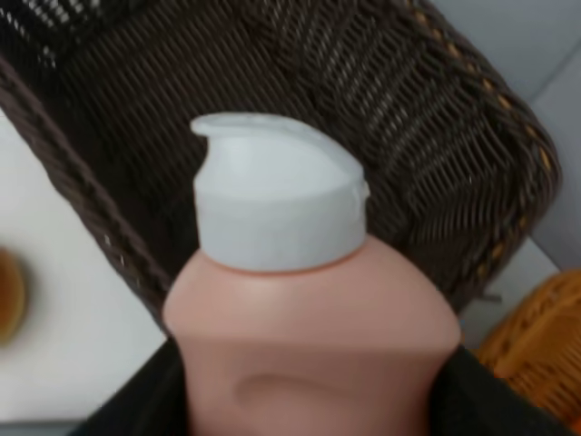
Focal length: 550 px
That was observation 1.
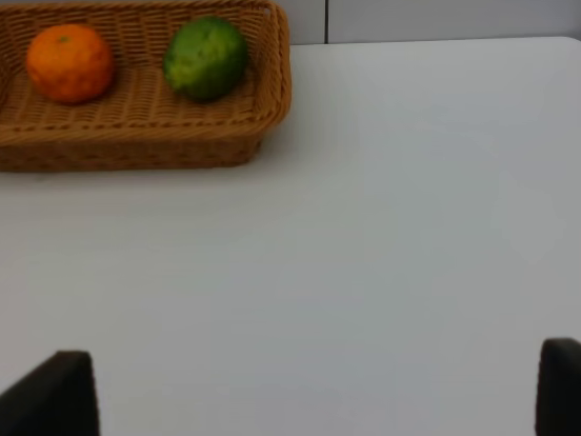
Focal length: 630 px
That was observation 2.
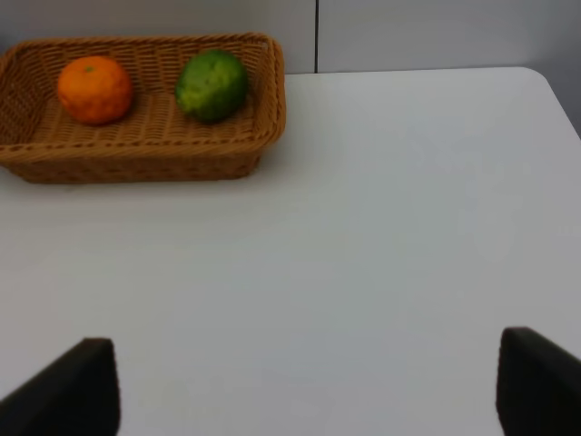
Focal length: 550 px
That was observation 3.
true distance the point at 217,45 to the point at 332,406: 0.423 m
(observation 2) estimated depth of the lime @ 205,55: 0.559 m
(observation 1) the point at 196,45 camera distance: 0.386 m
